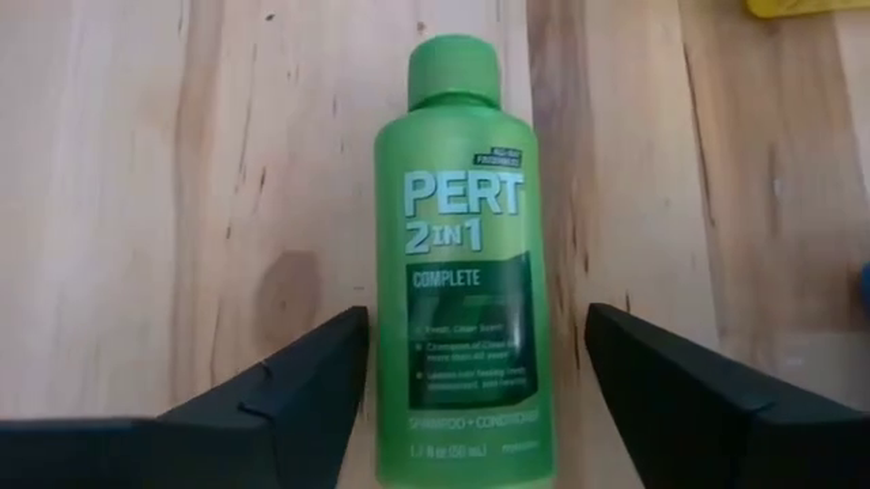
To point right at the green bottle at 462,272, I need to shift 0.7cm to the left and 2.4cm up.
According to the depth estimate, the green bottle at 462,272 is 7.9cm from the camera.
